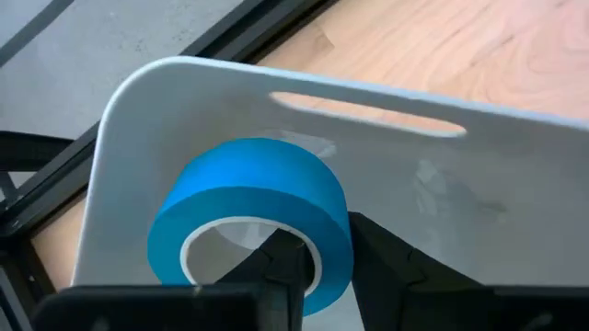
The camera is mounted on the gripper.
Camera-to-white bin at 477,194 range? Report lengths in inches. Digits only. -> 5.3
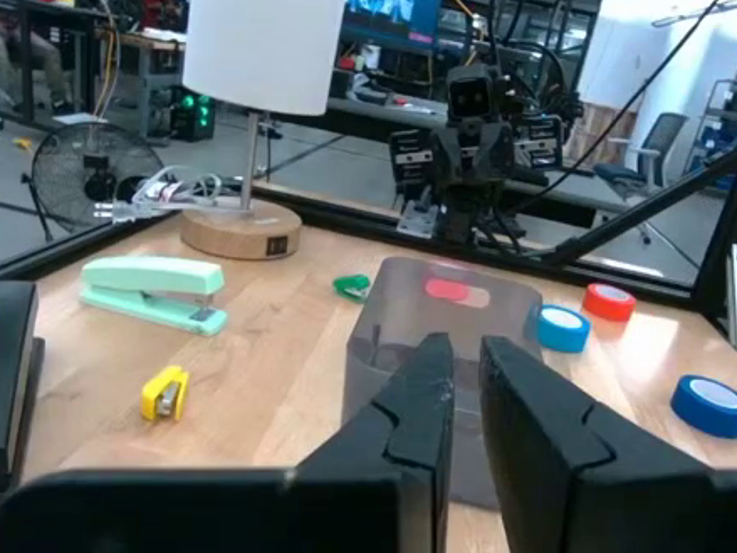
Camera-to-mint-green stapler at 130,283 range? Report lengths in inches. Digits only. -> 17.3
